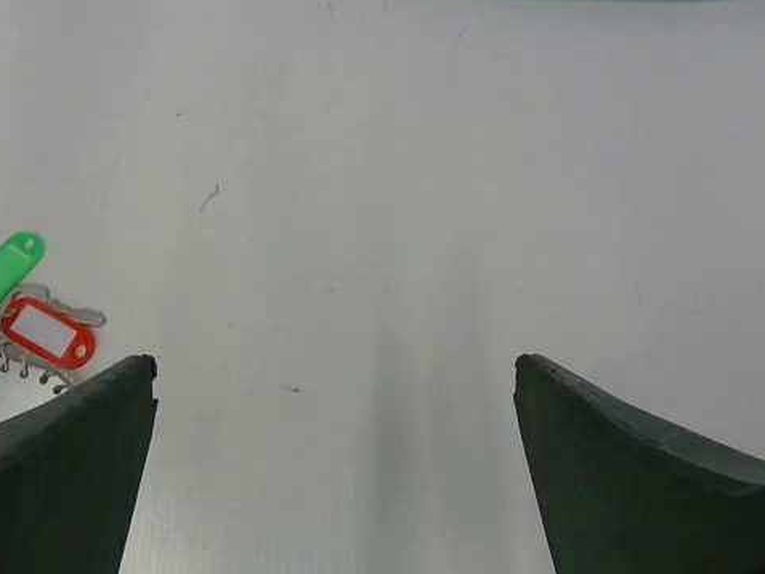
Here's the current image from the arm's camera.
Prompt: Is the horizontal gap from the green-tagged key located at (x=20, y=252) to the right edge bigger than half the image width?
Response: yes

Prompt: Rotate the picture 90 degrees clockwise: which edge, top or bottom, is the green-tagged key located at (x=20, y=252) now closer to?
Response: top

